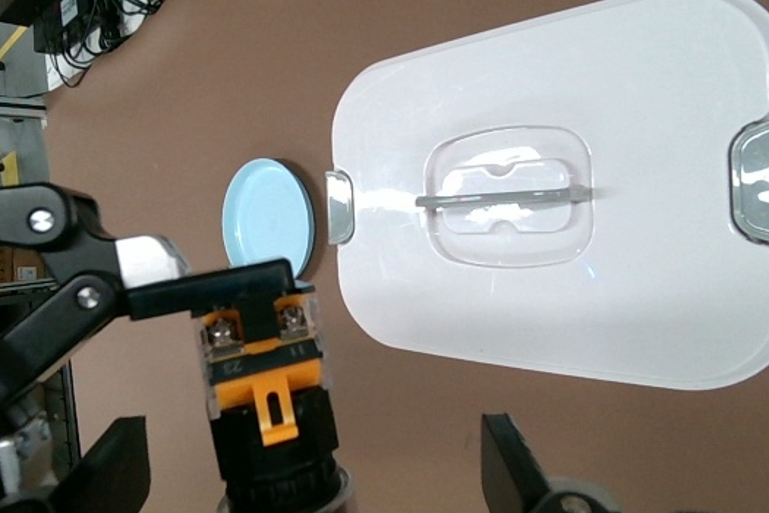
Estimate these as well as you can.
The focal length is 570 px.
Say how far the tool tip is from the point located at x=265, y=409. 3.2 centimetres
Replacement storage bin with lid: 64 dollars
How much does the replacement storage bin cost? The replacement storage bin costs 64 dollars.
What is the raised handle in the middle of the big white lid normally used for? Lifting the lid off.
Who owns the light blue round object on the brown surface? I can't tell from the photo who owns it.
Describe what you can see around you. A large white container with a handled lid and clips at its ends sits on a brown surface, with a small light blue round item beside it. Black mechanical arms and a black-and-orange part with a clear cover are in the foreground. Some dark cables are bunched in the top left corner.
